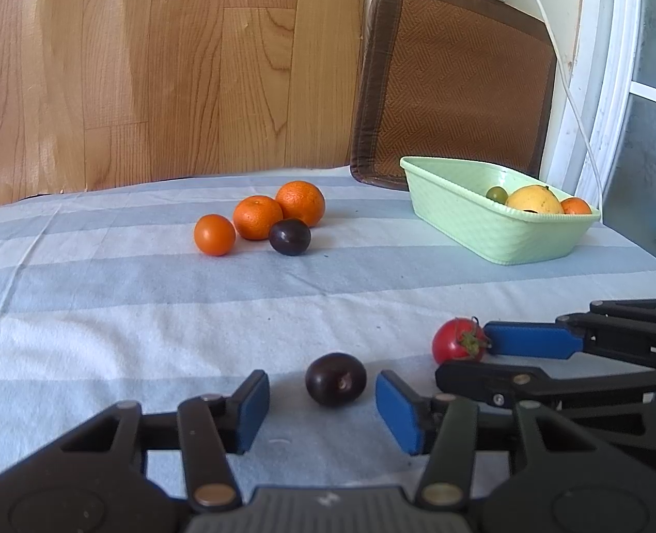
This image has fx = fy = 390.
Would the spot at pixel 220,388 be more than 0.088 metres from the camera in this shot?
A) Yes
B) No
A)
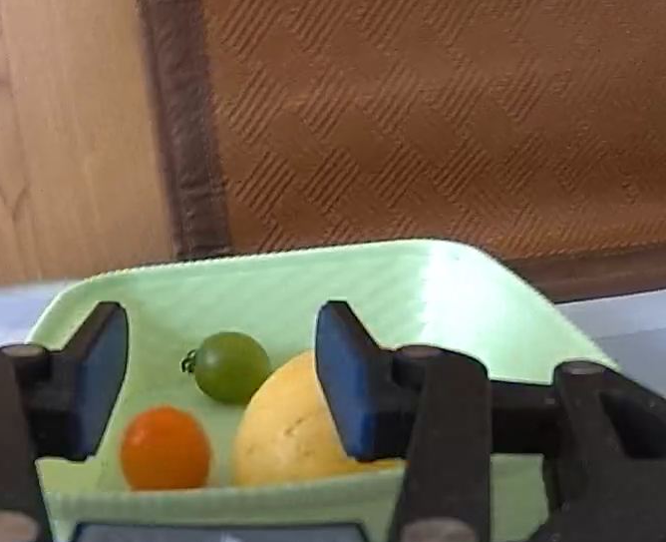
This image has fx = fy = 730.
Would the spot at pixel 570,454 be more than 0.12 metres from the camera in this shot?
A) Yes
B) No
B)
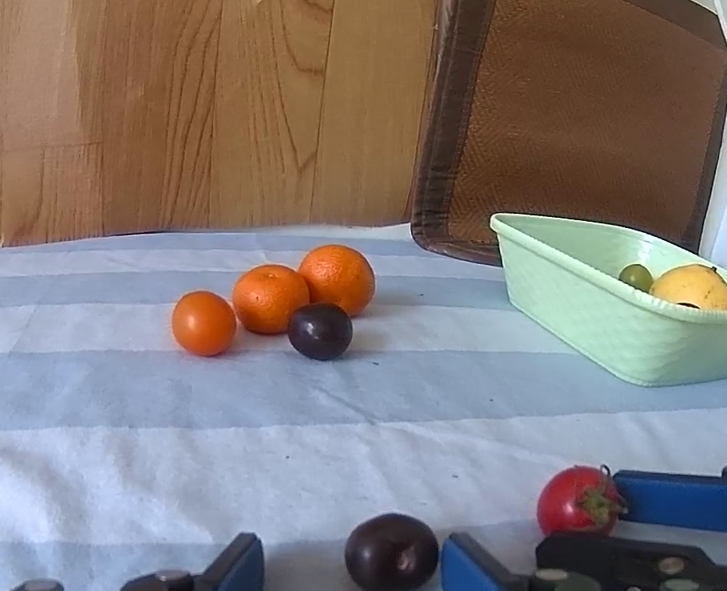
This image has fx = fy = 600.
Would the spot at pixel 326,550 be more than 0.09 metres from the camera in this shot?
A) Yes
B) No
A)
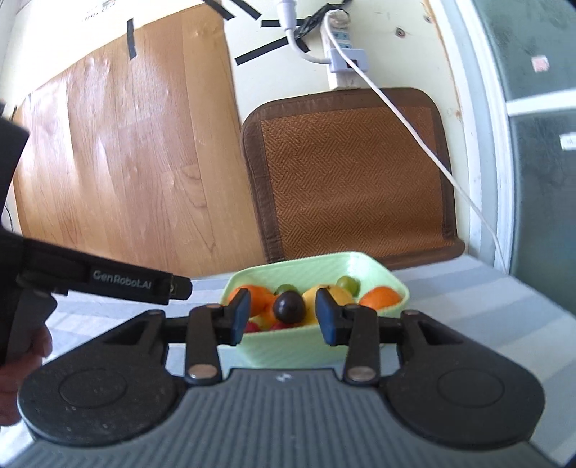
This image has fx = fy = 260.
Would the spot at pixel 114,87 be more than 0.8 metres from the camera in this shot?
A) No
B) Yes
A)
